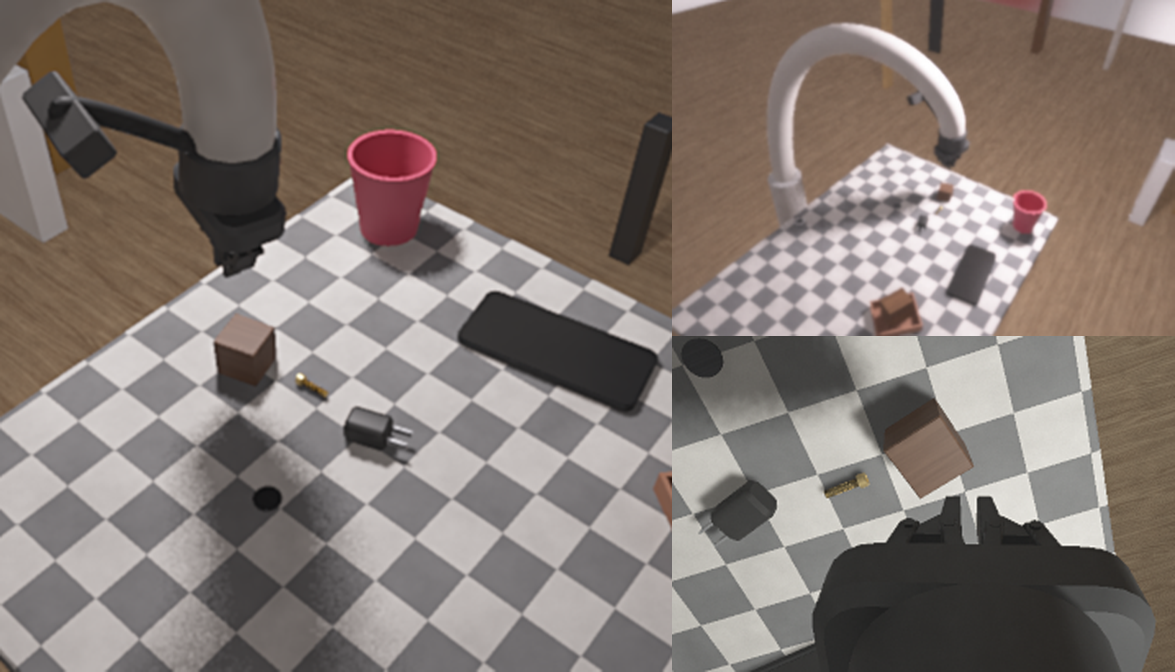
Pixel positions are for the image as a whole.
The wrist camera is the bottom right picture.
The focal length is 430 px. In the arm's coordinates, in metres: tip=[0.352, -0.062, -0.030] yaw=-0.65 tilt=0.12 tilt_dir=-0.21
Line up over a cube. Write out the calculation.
Cube: at (926, 450)
Spot straight below the gripper: (951, 453)
Offset right in the image ≈ -0.014 m
Offset up in the image ≈ 0.003 m
Image right, in the arm's axes = (cos(yaw), sin(yaw)) = (cos(-0.65), sin(-0.65)) = (0.796, -0.605)
Image up, in the arm's axes = (-sin(yaw), cos(yaw)) = (0.605, 0.796)
Move = offset right × image right + offset up × image up = -0.014 × (0.796, -0.605) + 0.003 × (0.605, 0.796) = (-0.009, 0.011) m
New position = tip + move = (0.352, -0.062) + (-0.009, 0.011) = (0.343, -0.051) m
Length of the move = √((-0.009)² + 0.011²) = 0.014 m
Already lined up (within 0.02 m)? 0.014 < 0.02, so yes
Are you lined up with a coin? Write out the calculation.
Coin: at (702, 358)
Spot straight below the gripper: (951, 453)
Offset right in the image ≈ -0.139 m
Offset up in the image ≈ 0.049 m
Image right, in the arm's axes = (cos(yaw), sin(yaw)) = (cos(-0.65), sin(-0.65)) = (0.796, -0.605)
Image up, in the arm's axes = (-sin(yaw), cos(yaw)) = (0.605, 0.796)
Move = offset right × image right + offset up × image up = -0.139 × (0.796, -0.605) + 0.049 × (0.605, 0.796) = (-0.081, 0.123) m
New position = tip + move = (0.352, -0.062) + (-0.081, 0.123) = (0.271, 0.061) m
Length of the move = √((-0.081)² + 0.123²) = 0.147 m
Lined up (within 0.02 m)? 0.147 ≥ 0.02, so no
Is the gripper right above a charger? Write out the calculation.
Charger: at (743, 511)
Spot straight below the gripper: (951, 453)
Offset right in the image ≈ -0.126 m
Offset up in the image ≈ -0.041 m
Image right, in the arm's axes = (cos(yaw), sin(yaw)) = (cos(-0.65), sin(-0.65)) = (0.796, -0.605)
Image up, in the arm's axes = (-sin(yaw), cos(yaw)) = (0.605, 0.796)
Move = offset right × image right + offset up × image up = -0.126 × (0.796, -0.605) + (-0.041) × (0.605, 0.796) = (-0.125, 0.044) m
New position = tip + move = (0.352, -0.062) + (-0.125, 0.044) = (0.227, -0.018) m
Length of the move = √((-0.125)² + 0.044²) = 0.133 m
Lined up (within 0.02 m)? 0.133 ≥ 0.02, so no
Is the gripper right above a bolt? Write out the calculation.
Bolt: at (848, 486)
Spot straight below the gripper: (951, 453)
Offset right in the image ≈ -0.064 m
Offset up in the image ≈ -0.033 m
Image right, in the arm's axes = (cos(yaw), sin(yaw)) = (cos(-0.65), sin(-0.65)) = (0.796, -0.605)
Image up, in the arm's axes = (-sin(yaw), cos(yaw)) = (0.605, 0.796)
Move = offset right × image right + offset up × image up = -0.064 × (0.796, -0.605) + (-0.033) × (0.605, 0.796) = (-0.071, 0.012) m
New position = tip + move = (0.352, -0.062) + (-0.071, 0.012) = (0.281, -0.050) m
Length of the move = √((-0.071)² + 0.012²) = 0.072 m
Lined up (within 0.02 m)? 0.072 ≥ 0.02, so no
